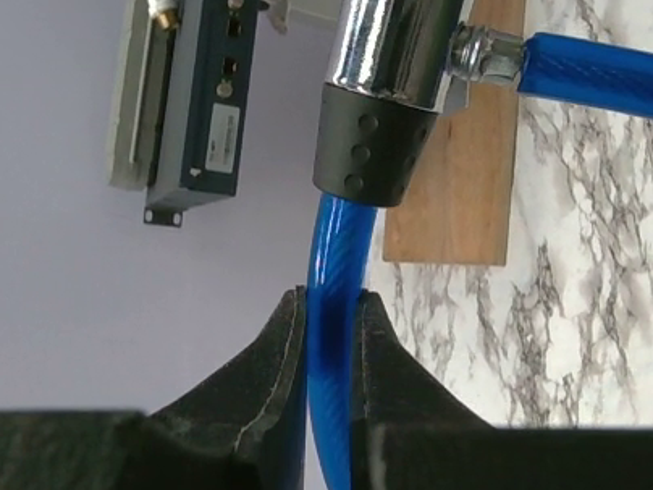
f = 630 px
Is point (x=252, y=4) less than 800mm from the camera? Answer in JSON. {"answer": true}
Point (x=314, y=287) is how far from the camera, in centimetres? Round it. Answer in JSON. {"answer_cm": 14}
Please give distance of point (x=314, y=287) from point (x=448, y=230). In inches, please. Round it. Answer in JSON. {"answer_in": 23}
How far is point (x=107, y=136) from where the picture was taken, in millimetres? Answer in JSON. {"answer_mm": 744}
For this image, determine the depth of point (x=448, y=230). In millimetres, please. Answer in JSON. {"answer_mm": 693}
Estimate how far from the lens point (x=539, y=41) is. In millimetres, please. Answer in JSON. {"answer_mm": 119}
